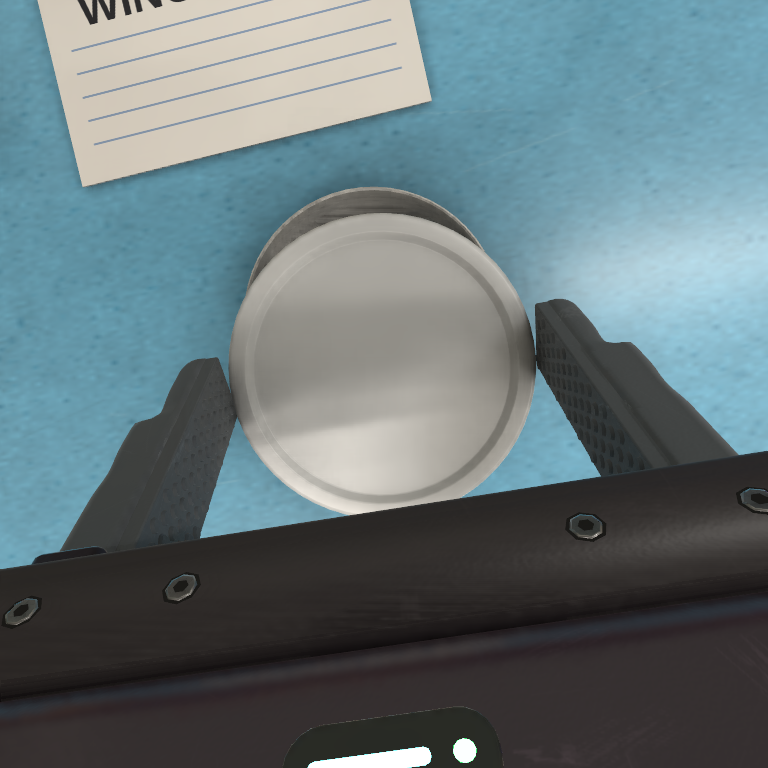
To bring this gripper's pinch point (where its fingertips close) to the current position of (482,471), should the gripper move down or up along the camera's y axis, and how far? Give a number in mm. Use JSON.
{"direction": "down", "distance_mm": 32}

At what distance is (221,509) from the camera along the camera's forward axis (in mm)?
209

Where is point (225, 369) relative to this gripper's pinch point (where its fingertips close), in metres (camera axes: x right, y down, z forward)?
(-0.056, 0.001, 0.043)

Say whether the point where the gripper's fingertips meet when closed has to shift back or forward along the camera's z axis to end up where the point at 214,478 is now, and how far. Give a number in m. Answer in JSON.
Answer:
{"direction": "back", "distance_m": 0.023}

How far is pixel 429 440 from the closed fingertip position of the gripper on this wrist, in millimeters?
27

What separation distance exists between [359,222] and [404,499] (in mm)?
79

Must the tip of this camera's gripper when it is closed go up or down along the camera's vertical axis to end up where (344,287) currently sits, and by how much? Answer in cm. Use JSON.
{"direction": "up", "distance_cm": 2.0}

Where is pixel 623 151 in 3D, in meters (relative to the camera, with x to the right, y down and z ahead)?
(0.083, -0.081, 0.200)

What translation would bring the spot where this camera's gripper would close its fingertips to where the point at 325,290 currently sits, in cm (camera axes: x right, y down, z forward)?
(-1.5, -1.9, -0.5)

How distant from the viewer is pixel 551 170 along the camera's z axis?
201 mm

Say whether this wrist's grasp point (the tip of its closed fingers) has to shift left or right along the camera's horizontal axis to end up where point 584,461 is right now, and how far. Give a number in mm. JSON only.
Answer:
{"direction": "right", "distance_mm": 72}

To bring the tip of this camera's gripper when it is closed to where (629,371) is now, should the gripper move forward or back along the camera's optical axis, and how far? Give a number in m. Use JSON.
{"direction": "back", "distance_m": 0.045}

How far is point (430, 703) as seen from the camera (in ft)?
0.175

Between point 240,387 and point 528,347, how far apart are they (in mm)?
81

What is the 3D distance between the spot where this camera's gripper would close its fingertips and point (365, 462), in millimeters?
30

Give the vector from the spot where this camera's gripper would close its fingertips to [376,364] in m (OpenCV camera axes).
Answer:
(-0.001, 0.001, -0.002)

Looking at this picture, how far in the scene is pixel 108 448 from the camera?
210 millimetres

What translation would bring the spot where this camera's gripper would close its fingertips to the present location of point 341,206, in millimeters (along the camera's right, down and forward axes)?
(-13, -51, 22)

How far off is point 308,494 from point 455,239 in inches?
3.25

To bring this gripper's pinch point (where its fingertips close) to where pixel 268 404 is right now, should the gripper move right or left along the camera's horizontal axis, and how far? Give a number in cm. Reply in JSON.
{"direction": "left", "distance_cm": 3.2}
